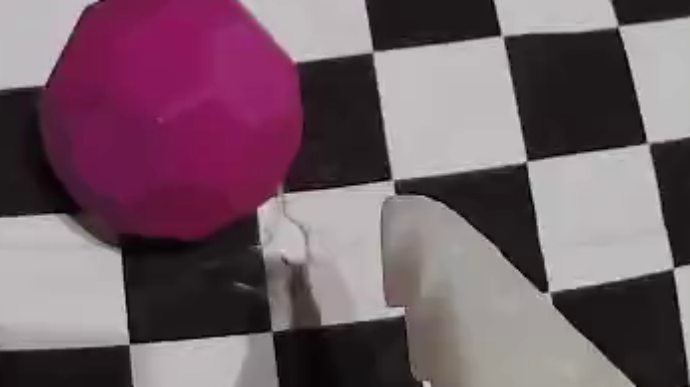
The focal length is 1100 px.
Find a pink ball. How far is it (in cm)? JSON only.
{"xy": [172, 106], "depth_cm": 12.7}
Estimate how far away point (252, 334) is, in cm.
14.7
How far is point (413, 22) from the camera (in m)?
0.167
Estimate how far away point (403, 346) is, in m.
0.147
